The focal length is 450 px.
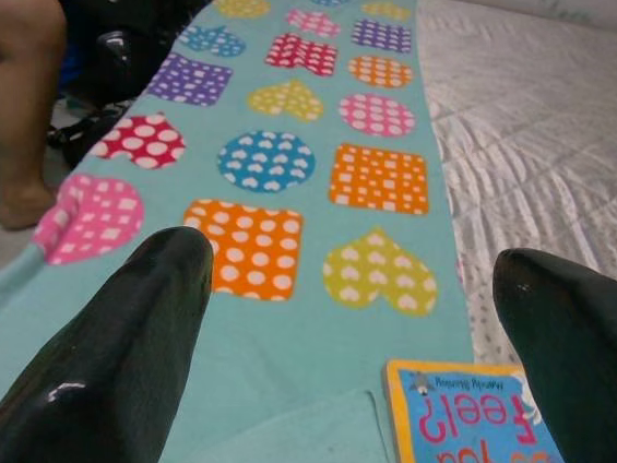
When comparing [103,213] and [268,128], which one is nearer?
[103,213]

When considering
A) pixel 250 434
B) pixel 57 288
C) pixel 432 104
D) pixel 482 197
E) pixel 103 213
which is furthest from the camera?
pixel 432 104

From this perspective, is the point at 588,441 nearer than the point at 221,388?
Yes

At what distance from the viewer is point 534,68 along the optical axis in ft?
3.172

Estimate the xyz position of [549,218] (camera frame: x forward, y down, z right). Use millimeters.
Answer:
(597, -17, 333)

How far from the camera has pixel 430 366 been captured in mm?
406

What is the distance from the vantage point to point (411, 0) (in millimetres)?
1150

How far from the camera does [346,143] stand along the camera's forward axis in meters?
0.664

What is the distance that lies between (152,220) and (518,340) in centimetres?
47.5

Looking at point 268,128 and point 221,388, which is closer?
point 221,388

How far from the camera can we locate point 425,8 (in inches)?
45.09

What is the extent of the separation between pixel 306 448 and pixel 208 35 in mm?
764

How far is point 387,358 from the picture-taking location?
1.362 ft

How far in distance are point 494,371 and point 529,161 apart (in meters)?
0.415

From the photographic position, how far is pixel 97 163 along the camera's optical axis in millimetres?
563

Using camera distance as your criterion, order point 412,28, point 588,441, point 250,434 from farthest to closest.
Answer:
point 412,28
point 250,434
point 588,441

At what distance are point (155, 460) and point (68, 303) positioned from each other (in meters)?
0.402

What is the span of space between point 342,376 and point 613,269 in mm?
389

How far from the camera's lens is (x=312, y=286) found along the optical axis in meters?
0.468

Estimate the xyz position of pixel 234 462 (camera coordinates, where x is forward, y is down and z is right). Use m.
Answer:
(0.330, 0.171, -0.054)

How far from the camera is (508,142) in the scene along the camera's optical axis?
72.8 centimetres

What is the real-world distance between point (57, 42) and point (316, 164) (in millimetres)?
552

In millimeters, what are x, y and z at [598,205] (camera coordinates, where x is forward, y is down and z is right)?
(631, -38, 426)
